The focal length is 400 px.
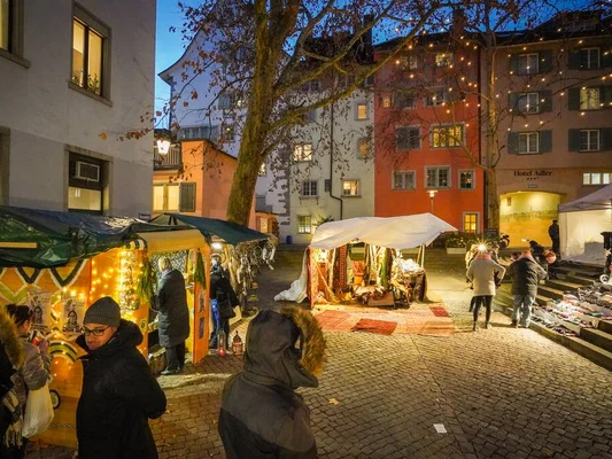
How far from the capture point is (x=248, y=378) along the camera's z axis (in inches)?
82.1

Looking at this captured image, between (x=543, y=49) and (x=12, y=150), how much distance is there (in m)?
31.2

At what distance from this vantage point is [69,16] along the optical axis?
8774 mm

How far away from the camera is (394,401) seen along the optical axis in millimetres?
5980

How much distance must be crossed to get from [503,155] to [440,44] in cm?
864

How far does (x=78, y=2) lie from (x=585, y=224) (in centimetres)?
1789

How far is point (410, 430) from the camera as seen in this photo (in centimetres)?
510

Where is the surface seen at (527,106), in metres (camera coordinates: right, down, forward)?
(15.01, -8.37, 27.86)

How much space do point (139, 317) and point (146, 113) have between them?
7673 millimetres

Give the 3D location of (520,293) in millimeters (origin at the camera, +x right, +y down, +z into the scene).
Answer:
(5313, 1579, 10175)

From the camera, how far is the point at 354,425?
17.1 ft

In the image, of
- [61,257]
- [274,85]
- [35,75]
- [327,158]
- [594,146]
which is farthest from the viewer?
[327,158]

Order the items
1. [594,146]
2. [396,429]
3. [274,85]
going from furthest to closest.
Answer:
[594,146]
[274,85]
[396,429]

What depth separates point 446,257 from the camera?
2371 centimetres

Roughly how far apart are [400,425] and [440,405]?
0.93m

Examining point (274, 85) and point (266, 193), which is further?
point (266, 193)

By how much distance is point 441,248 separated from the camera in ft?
86.7

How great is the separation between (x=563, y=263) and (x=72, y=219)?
16.6 m

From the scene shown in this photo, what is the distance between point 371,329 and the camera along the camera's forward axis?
33.7ft

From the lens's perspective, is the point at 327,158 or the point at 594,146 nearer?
the point at 594,146

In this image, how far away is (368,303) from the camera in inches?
523

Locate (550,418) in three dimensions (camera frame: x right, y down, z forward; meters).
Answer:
(3.26, 2.52, 5.50)

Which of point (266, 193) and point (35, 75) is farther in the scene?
point (266, 193)
